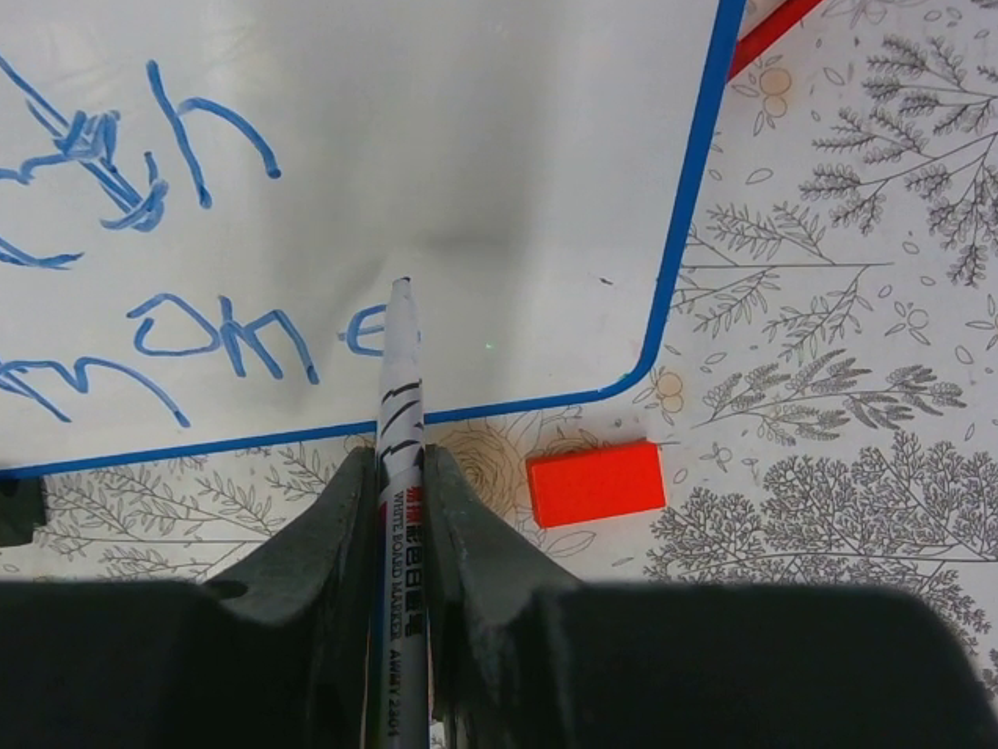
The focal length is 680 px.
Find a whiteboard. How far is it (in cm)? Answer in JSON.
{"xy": [94, 200], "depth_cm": 17.1}
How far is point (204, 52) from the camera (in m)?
0.146
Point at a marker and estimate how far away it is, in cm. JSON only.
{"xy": [399, 661], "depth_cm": 10.5}
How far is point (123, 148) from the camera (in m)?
0.161
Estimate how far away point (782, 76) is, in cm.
27.3
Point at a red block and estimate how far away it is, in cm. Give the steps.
Pixel: (603, 482)
Opposite edges: (531, 494), (662, 473)
Size in the image = sqrt((662 - 531)^2 + (494 - 473)^2) = 133 px
Real size ≈ 5.1 cm
Depth = focal length * real size / size in the image = 680 * 5.1 / 133 = 26.1 cm
